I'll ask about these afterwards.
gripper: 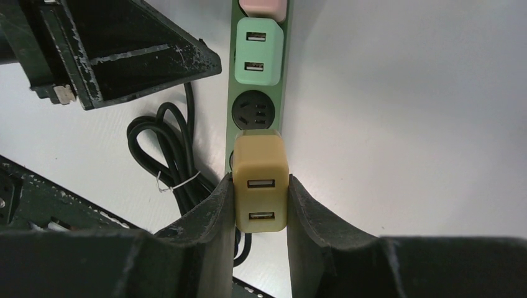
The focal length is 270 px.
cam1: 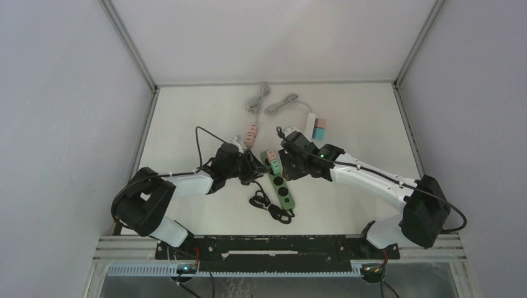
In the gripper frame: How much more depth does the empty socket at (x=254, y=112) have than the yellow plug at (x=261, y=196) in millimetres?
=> Estimated 95 mm.
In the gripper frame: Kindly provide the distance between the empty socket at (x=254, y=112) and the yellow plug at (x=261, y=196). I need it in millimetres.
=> About 109 mm.
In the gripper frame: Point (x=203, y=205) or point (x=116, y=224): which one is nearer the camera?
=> Point (x=203, y=205) sits closer.
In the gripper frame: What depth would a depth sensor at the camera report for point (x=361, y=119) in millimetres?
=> Its depth is about 242 mm.
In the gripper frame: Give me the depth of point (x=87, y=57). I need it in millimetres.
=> 131 mm or so.
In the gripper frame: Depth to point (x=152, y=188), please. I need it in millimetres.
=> Depth: 294 mm.
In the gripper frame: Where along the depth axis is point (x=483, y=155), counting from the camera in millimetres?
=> I'd say 234 mm.
